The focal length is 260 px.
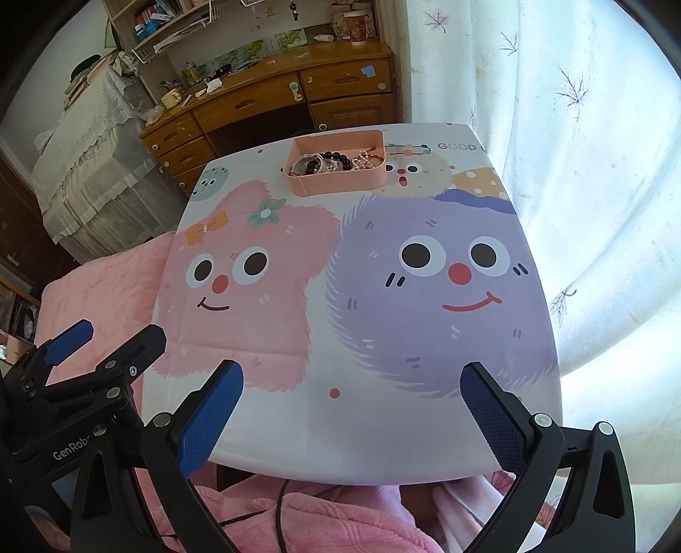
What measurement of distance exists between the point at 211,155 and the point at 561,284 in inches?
54.23

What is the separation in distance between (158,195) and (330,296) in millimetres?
1408

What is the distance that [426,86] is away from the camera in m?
0.499

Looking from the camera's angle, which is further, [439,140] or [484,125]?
[439,140]

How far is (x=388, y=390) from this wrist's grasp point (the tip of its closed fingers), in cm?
19.1

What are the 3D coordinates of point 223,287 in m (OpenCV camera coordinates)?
(-0.211, -0.008, 0.392)

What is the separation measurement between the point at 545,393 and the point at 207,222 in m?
0.651

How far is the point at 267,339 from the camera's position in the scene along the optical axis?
0.345 meters

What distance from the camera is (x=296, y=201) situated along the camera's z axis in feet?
1.446

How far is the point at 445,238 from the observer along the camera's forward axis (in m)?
0.366

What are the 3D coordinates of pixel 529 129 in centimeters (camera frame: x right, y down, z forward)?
(24.3, -22.3, 24.4)

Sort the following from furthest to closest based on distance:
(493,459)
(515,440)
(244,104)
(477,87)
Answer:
(244,104)
(477,87)
(493,459)
(515,440)

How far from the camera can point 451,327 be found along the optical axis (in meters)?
0.315

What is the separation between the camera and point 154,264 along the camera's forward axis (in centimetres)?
62.9

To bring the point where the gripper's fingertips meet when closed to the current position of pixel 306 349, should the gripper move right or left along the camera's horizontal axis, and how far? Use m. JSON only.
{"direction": "left", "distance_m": 0.060}

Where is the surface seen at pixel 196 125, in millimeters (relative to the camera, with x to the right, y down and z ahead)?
(-696, -746, 831)

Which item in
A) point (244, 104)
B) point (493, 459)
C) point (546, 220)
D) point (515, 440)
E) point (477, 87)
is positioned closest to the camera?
point (515, 440)

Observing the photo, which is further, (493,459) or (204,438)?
(493,459)

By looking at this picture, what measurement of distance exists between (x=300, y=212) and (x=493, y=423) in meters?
0.420

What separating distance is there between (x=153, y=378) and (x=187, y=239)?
28.6 cm

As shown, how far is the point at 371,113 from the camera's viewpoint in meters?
0.888

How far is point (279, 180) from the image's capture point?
1.557ft

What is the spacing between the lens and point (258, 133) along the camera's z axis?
124.8 cm

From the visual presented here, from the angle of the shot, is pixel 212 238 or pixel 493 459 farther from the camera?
pixel 212 238

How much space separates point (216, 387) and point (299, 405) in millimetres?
242

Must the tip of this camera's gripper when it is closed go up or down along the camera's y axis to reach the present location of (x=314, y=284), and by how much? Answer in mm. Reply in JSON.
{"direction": "up", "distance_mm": 47}

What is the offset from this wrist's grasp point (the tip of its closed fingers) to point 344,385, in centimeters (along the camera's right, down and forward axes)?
(-1.0, 7.8, 17.8)
